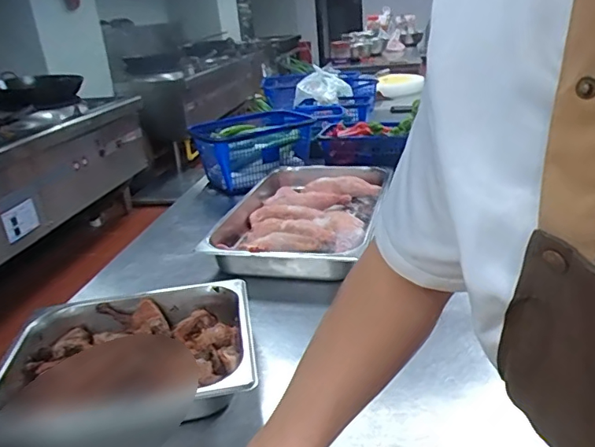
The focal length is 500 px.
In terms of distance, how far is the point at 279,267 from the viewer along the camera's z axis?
91.2 cm

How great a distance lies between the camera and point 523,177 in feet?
0.814

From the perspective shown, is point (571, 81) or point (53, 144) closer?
point (571, 81)

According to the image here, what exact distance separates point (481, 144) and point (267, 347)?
55.5 centimetres

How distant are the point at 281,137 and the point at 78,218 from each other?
5.379 feet

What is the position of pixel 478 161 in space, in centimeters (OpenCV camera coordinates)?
(9.1, -3.1, 25.5)

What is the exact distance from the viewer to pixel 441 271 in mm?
340

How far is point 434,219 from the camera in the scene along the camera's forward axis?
0.327m

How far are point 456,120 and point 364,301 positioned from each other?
17.4 cm

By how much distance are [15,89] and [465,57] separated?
273.2 centimetres

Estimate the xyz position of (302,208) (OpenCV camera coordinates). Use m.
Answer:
(0.011, -0.032, 1.119)

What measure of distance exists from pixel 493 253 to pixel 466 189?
3.6 centimetres

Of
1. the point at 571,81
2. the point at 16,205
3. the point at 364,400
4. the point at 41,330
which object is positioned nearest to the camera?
the point at 571,81

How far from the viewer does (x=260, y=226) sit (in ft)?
3.516

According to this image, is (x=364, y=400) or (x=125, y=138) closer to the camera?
(x=364, y=400)

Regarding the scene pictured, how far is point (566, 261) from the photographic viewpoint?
230 mm

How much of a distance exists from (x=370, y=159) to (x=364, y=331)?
963 mm

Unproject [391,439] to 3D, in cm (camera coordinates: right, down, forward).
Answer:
(10.5, 24.0, 56.1)

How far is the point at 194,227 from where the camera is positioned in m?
1.186

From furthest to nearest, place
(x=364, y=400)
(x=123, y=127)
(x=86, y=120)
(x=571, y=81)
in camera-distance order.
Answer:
1. (x=123, y=127)
2. (x=86, y=120)
3. (x=364, y=400)
4. (x=571, y=81)

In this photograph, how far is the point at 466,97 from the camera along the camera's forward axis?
25.2 centimetres

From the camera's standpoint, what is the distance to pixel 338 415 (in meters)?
0.363

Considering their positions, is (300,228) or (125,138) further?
(125,138)
